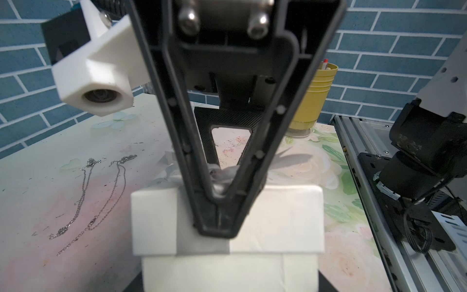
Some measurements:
Input: If the end effector should aim straight at the matte square lid near (278, 218), what in-plane move is needed?
Output: 0.8 inches to the right and 1.6 inches up
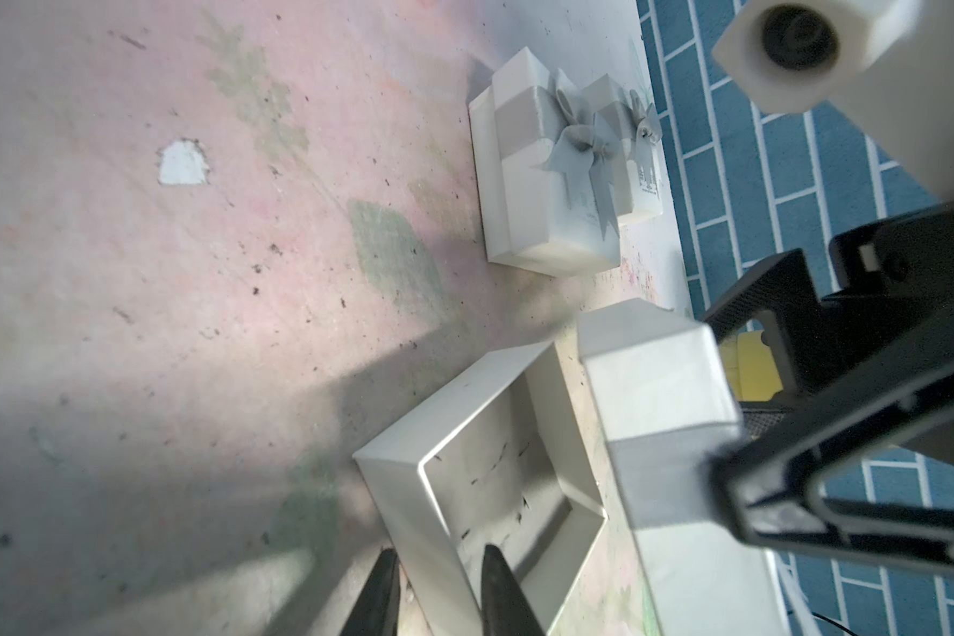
Input: If the end effector should aim straight at the lid near (661, 414), what in-plane move is needed?
Output: 1.7 inches to the right and 1.7 inches up
